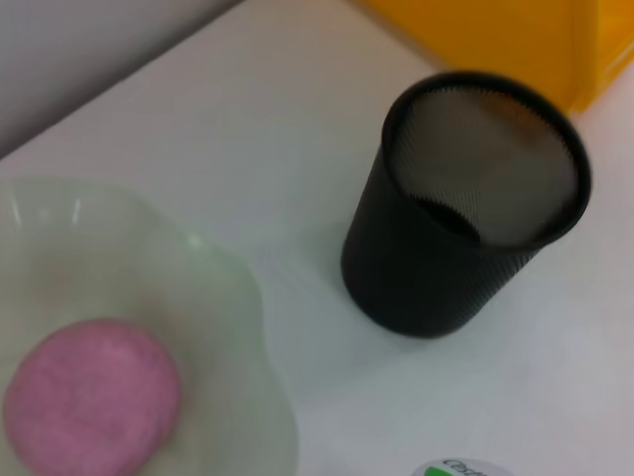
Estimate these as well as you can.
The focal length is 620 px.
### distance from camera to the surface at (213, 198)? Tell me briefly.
It's roughly 33.7cm from the lens.

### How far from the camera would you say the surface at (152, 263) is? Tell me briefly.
About 27.2cm.

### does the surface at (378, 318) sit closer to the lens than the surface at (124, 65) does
Yes

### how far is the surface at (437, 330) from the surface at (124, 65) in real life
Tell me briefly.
roughly 23.9cm

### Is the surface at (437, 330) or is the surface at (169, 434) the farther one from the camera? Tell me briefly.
The more distant is the surface at (437, 330).

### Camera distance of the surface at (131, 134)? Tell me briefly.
It's about 34.9cm away.

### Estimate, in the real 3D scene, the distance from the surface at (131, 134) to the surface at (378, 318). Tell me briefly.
That's roughly 17.1cm.

